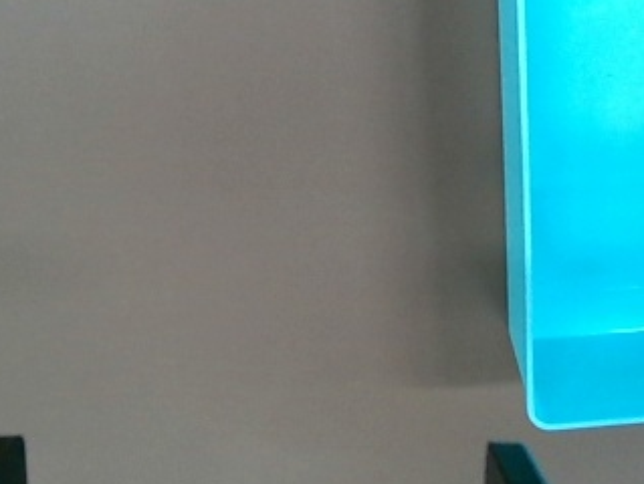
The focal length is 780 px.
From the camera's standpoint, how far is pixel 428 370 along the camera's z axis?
59.4 centimetres

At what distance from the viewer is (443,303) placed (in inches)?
22.65

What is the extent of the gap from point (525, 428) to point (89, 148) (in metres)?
0.385

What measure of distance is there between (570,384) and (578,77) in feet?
0.673

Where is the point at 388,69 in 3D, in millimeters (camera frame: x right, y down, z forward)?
(45, -116, 519)

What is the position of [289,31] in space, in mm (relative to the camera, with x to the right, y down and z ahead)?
(-21, -141, 511)

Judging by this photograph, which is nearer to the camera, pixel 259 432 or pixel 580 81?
pixel 580 81

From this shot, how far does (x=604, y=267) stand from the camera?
1.852ft

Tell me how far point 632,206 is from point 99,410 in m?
0.423

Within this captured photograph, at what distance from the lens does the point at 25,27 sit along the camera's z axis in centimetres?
51.2

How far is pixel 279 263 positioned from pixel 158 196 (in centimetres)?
9.8

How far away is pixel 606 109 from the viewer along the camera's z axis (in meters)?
0.526

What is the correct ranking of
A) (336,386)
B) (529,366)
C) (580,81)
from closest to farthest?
(529,366) < (580,81) < (336,386)

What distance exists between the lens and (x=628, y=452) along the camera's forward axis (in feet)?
2.016

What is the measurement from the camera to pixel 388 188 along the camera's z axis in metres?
0.547

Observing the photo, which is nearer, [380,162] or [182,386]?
[380,162]

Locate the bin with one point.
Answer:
(509, 190)

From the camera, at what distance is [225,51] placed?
516mm
